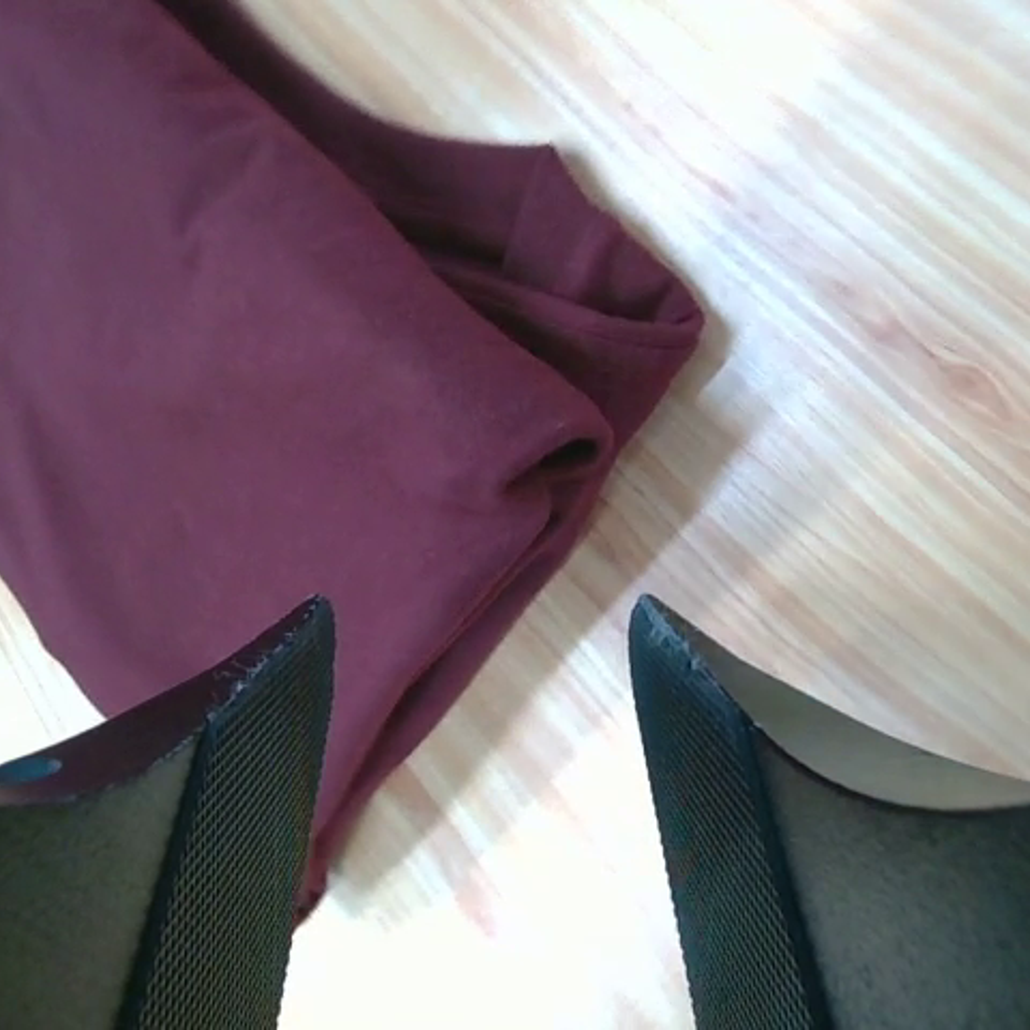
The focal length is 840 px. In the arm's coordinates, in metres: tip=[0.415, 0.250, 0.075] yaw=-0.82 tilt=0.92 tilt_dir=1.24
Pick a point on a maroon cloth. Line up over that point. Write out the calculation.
Maroon cloth: at (275, 348)
Going straight down, the gripper lands at: (608, 580)
Gap right in the image ~ -0.066 m
Gap up in the image ~ 0.054 m
Image right, in the arm's axes = (cos(yaw), sin(yaw)) = (cos(-0.82), sin(-0.82)) = (0.682, -0.731)
Image up, in the arm's axes = (-sin(yaw), cos(yaw)) = (0.731, 0.682)
Move = gap right * image right + gap up * image up = -0.066 * (0.682, -0.731) + 0.054 * (0.731, 0.682) = (-0.006, 0.085) m
Goal = tip + move = (0.415, 0.250) + (-0.006, 0.085) = (0.409, 0.335) m
Length of the move = sqrt((-0.006)**2 + 0.085**2) = 0.085 m
Already lined up (within 0.02 m)? 0.085 >= 0.02, so no
